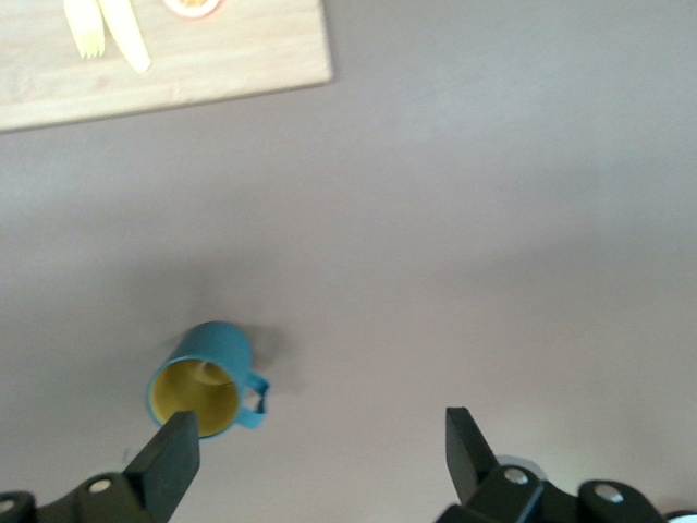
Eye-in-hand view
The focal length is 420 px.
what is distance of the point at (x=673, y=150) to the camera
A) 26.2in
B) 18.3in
B) 18.3in
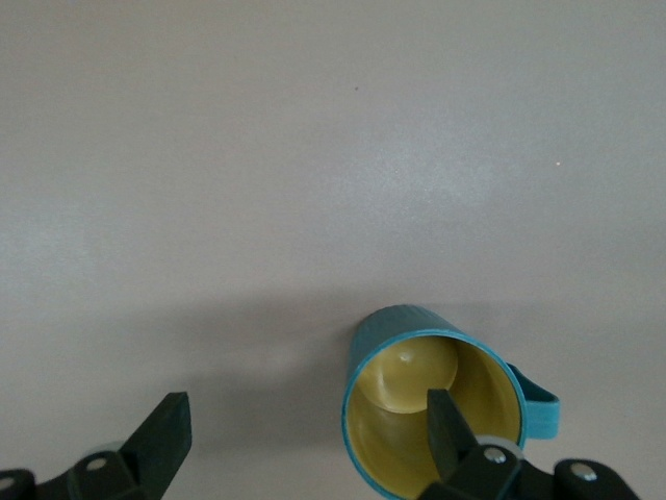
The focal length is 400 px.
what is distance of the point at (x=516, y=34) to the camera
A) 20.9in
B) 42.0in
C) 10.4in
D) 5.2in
C) 10.4in
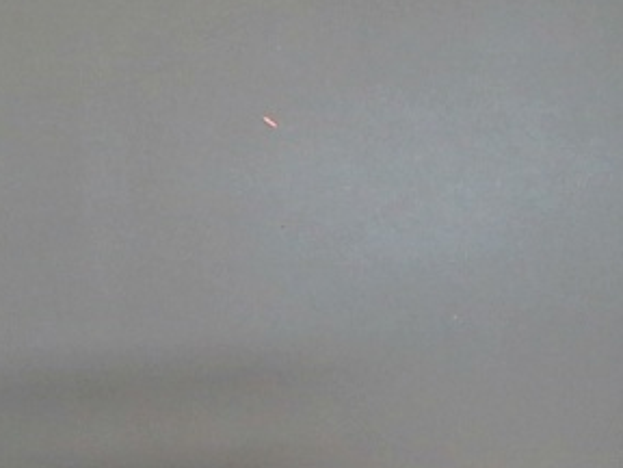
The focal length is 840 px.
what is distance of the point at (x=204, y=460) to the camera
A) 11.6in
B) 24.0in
B) 24.0in
